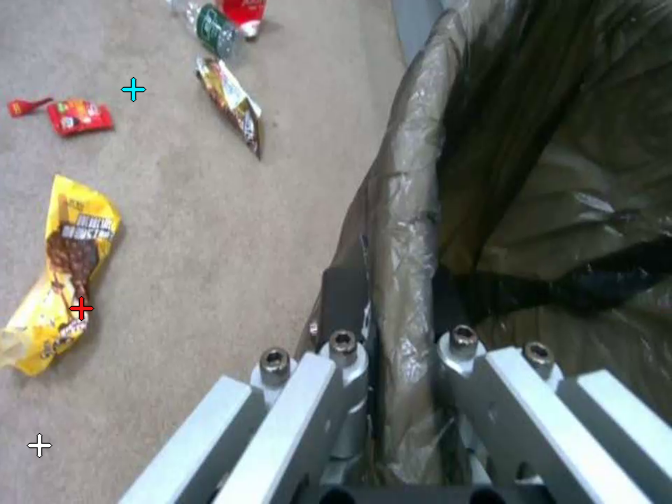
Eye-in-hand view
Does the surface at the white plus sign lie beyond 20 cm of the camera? Yep
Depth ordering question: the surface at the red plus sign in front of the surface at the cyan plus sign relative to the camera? Yep
